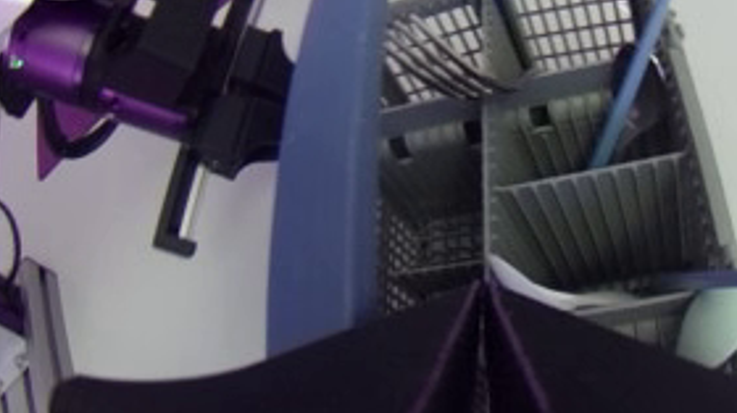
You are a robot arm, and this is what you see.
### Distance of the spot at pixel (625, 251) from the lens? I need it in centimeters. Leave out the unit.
24.3

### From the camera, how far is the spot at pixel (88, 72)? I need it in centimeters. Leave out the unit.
25.4

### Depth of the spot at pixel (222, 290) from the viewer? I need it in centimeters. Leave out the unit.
40.5

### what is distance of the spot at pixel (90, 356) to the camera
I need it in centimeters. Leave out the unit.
44.2

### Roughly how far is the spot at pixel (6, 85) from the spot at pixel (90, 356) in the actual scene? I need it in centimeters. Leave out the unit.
25.4

